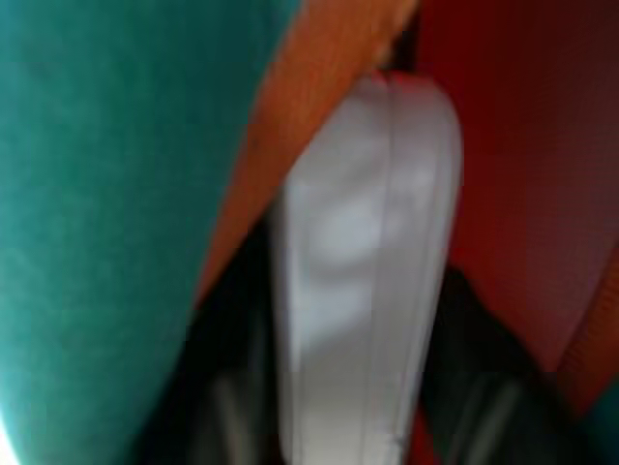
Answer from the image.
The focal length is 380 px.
what is distance between the spot at (245, 306) and the white box at pixel (368, 252) Answer: 2 centimetres
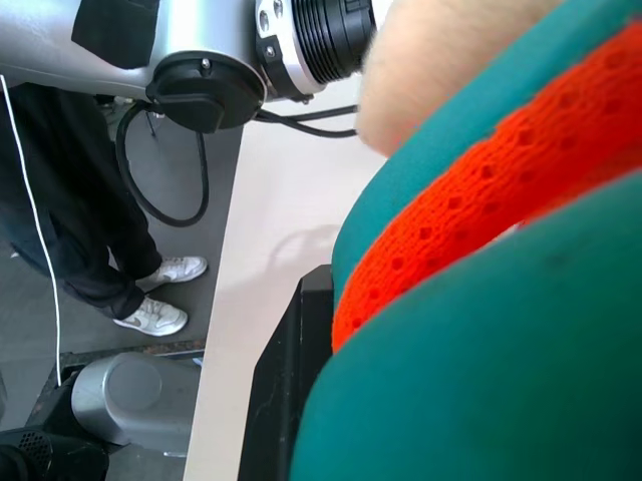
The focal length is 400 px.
what is distance between the spot at (288, 19) and the teal strap at pixel (482, 362) Answer: 19 centimetres
